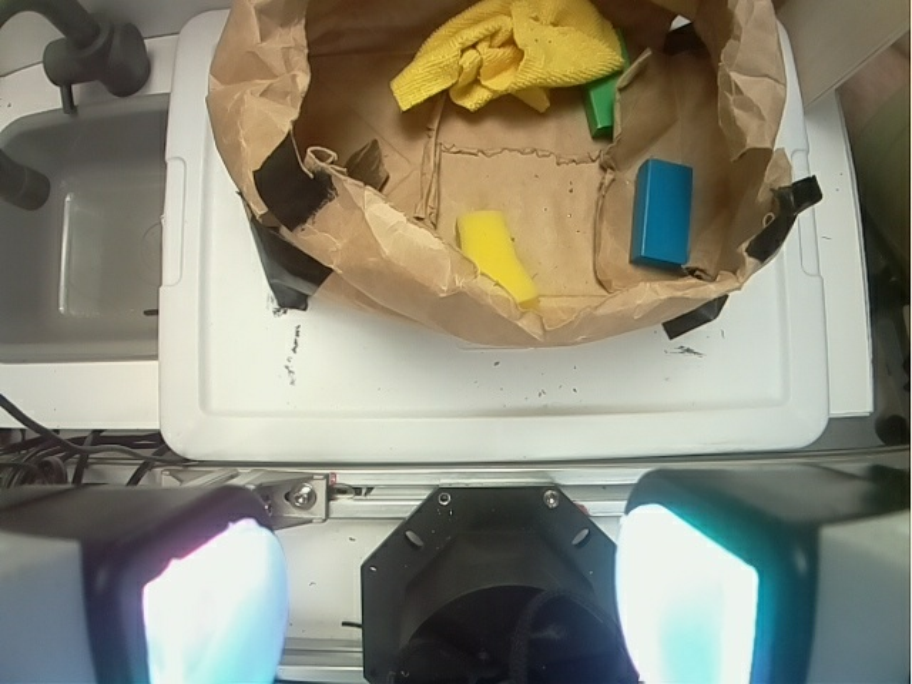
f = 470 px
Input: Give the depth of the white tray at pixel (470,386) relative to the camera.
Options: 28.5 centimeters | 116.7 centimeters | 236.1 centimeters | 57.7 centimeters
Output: 28.5 centimeters
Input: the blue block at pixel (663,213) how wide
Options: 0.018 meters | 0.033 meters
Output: 0.033 meters
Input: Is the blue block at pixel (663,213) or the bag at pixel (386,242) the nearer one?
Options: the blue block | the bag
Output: the bag
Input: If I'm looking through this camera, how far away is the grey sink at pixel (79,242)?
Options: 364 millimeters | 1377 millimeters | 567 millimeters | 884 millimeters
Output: 364 millimeters
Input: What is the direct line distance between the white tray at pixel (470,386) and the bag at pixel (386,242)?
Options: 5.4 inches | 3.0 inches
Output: 5.4 inches
